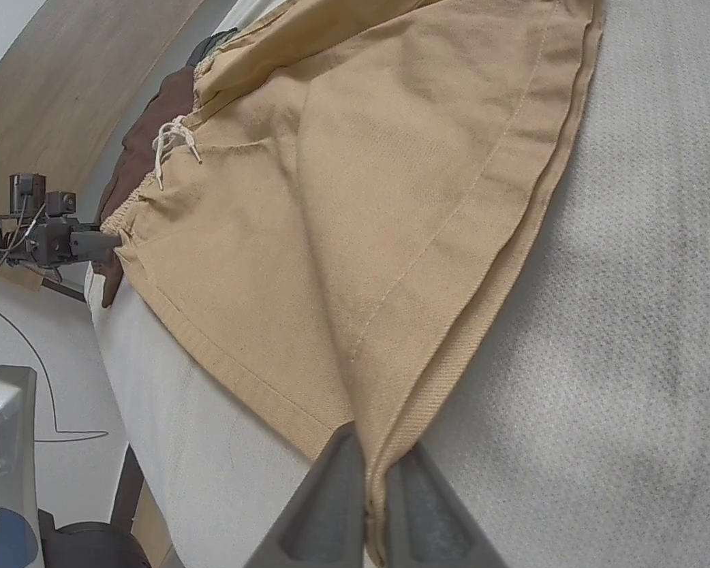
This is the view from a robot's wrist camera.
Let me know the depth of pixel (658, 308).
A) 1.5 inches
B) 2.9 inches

B) 2.9 inches

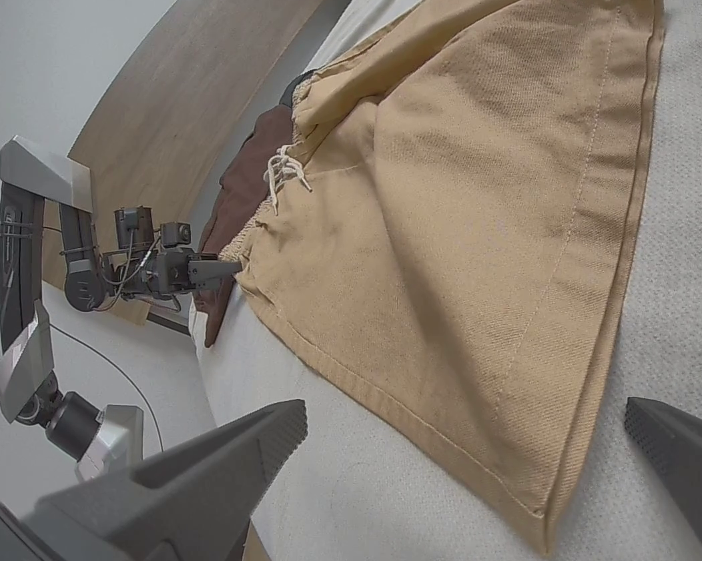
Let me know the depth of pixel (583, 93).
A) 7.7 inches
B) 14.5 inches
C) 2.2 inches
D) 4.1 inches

D) 4.1 inches

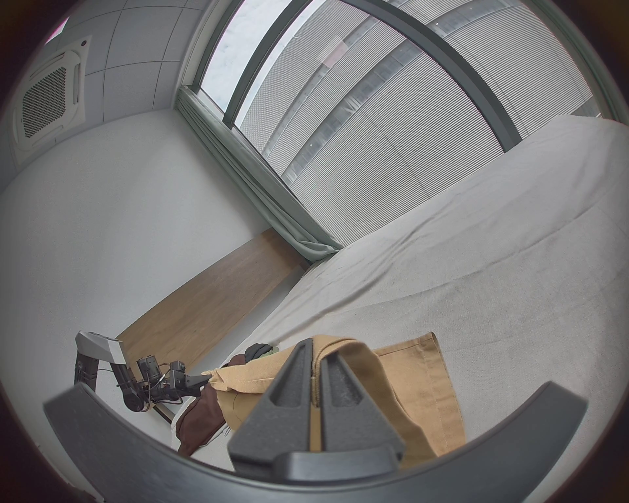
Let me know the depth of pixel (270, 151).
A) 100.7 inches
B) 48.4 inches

B) 48.4 inches

